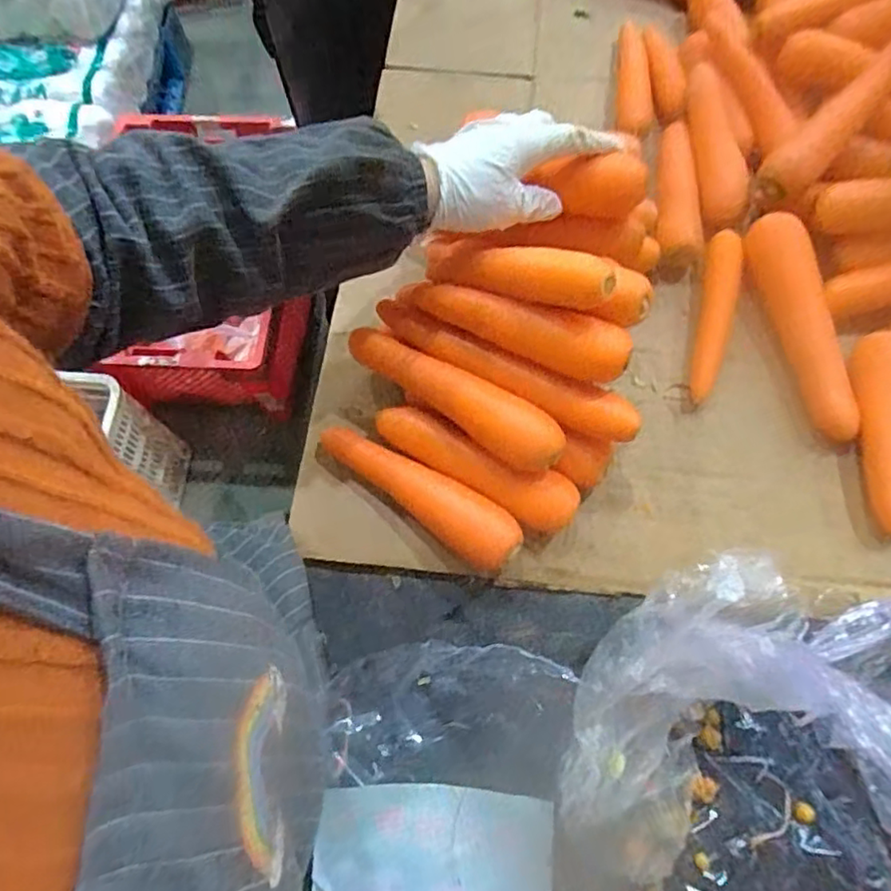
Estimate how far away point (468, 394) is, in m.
0.410
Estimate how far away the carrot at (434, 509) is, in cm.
43.7
